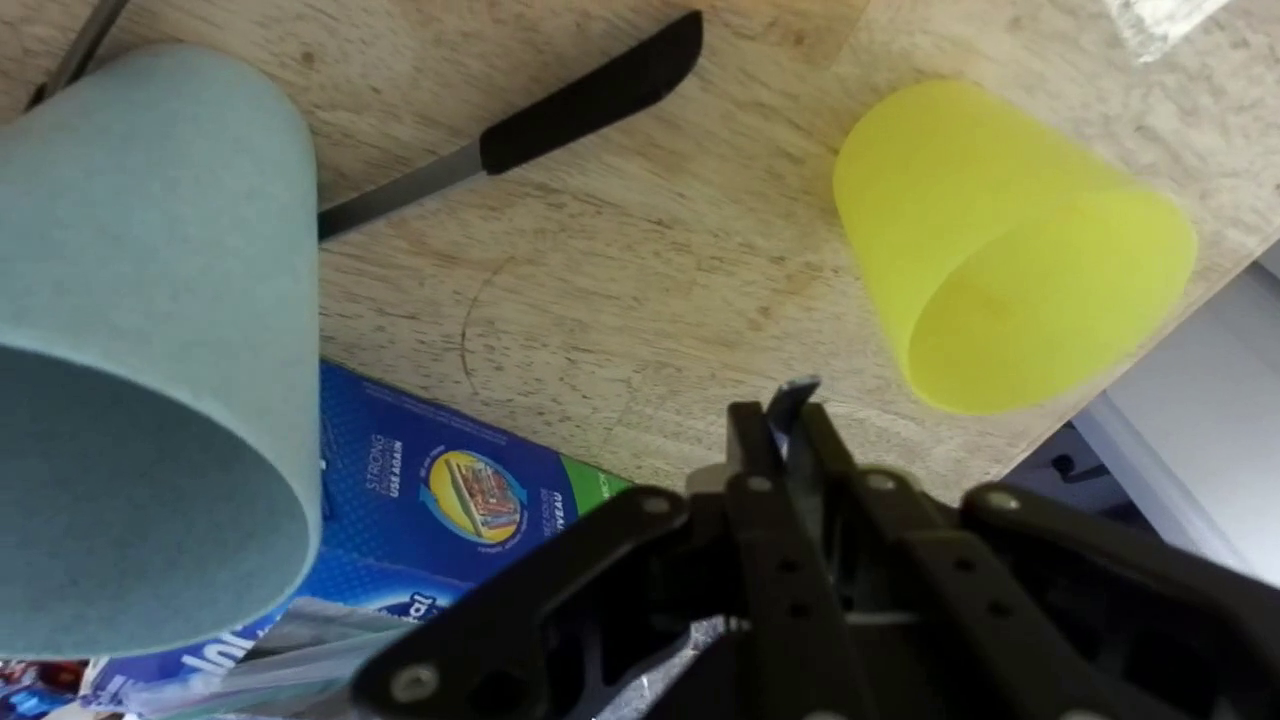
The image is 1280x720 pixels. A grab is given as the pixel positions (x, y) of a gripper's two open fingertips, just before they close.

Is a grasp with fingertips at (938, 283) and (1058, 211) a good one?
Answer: No

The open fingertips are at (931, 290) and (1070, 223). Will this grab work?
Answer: No

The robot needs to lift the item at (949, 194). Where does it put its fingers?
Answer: [[860, 348], [1149, 131]]

